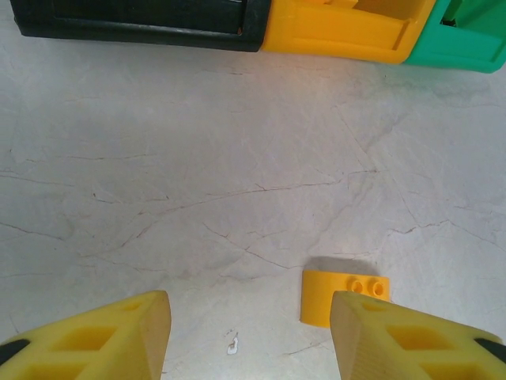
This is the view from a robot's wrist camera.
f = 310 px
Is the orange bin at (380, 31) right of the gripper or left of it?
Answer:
right
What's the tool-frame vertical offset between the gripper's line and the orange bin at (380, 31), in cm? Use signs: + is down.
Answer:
-8
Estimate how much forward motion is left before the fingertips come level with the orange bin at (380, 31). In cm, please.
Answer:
16
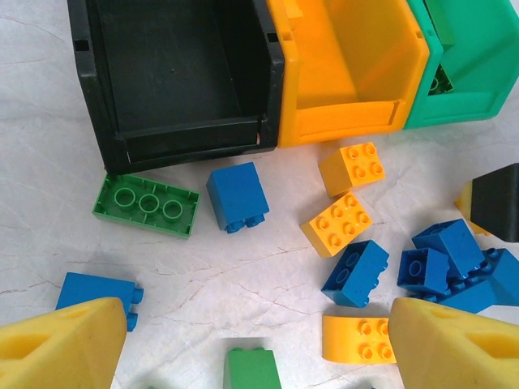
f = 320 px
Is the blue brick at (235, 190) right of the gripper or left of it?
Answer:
left
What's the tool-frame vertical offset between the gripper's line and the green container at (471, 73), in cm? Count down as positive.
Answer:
-4
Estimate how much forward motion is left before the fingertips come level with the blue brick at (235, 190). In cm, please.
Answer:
13
